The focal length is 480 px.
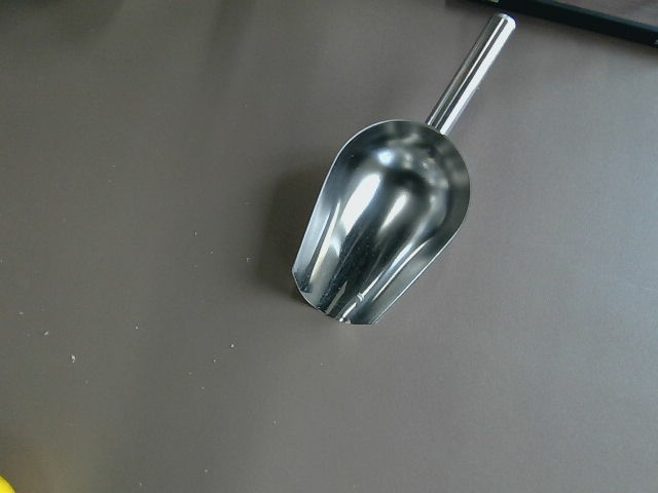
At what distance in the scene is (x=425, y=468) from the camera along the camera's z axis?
33.6 centimetres

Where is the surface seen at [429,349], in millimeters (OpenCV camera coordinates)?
(73, 77, 349)

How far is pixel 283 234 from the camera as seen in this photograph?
359 millimetres

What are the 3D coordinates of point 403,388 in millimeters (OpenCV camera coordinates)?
(53, 104, 344)

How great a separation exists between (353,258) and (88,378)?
8.16 inches

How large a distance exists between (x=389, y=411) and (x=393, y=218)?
0.456 feet

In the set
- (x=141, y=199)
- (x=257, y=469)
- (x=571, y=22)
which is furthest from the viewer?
(x=571, y=22)

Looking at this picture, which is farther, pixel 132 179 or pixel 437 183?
pixel 132 179

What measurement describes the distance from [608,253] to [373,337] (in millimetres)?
192

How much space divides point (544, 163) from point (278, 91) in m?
0.22

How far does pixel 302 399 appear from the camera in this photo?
1.119 ft

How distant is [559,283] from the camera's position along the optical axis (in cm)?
35.9

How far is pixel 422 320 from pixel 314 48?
232mm

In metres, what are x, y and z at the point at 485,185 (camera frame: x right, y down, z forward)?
(0.121, -0.046, 0.369)

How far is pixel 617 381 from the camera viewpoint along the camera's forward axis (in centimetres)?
34.9

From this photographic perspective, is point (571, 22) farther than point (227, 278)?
Yes

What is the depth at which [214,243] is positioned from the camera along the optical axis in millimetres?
357

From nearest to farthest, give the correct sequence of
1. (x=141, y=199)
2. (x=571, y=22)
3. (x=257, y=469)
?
(x=257, y=469)
(x=141, y=199)
(x=571, y=22)

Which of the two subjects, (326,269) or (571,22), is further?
(571,22)

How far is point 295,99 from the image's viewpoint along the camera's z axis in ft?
1.23

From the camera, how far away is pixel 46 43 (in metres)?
0.38

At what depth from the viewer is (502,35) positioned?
0.33m

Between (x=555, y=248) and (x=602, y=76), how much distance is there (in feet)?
0.49
